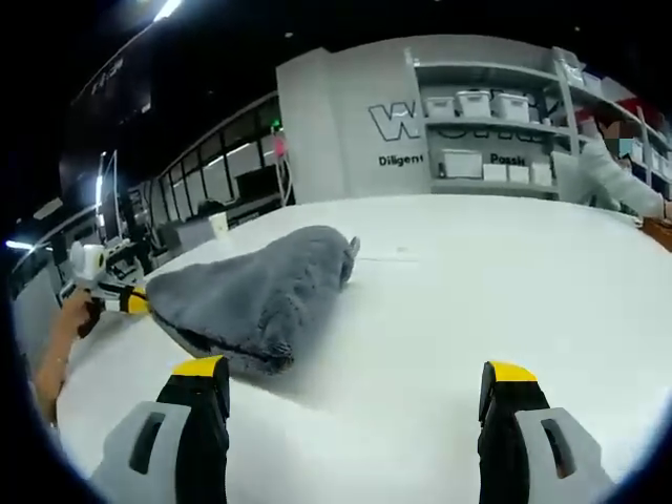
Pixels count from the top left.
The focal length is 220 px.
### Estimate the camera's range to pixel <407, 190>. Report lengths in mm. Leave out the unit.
2411

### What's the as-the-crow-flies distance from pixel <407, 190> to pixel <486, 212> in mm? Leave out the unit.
2047

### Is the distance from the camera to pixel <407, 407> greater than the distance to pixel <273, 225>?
nope

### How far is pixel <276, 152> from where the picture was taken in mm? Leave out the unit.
2402

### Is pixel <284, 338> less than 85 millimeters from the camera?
nope

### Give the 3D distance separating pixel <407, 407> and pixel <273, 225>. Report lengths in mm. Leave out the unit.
702

